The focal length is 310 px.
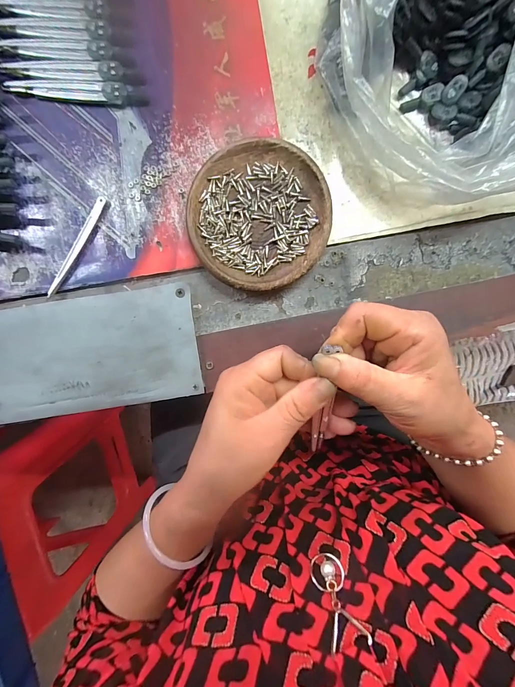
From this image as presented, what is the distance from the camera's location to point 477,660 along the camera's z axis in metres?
0.159

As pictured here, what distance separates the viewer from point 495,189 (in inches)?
8.43

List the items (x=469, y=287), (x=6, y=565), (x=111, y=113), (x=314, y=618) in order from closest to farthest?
(x=314, y=618) < (x=111, y=113) < (x=469, y=287) < (x=6, y=565)

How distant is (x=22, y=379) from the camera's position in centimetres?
25.3

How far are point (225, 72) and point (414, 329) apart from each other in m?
0.252

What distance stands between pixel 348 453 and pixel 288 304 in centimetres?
16.1

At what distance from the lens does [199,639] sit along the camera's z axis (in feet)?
0.618

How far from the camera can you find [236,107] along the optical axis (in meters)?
0.249

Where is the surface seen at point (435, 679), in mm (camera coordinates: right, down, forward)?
(90, 169, 154)

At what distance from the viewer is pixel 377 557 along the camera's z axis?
0.669 ft

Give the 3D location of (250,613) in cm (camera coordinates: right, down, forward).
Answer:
(-0.4, 16.7, 19.0)

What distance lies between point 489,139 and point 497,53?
7.2 centimetres

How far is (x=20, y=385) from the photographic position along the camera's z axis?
0.253 m

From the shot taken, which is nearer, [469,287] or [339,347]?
[339,347]

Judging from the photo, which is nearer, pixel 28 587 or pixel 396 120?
pixel 396 120

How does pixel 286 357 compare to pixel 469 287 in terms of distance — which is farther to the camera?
pixel 469 287

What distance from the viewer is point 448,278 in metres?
0.271

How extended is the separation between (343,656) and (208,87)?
1.311ft

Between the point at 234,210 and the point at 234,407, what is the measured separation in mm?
159

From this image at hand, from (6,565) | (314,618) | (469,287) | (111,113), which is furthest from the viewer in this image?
(6,565)

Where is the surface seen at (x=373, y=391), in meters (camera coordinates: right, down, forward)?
(0.069, 0.028, 0.182)

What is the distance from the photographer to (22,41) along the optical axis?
0.237 metres

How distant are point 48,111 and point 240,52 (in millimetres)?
162
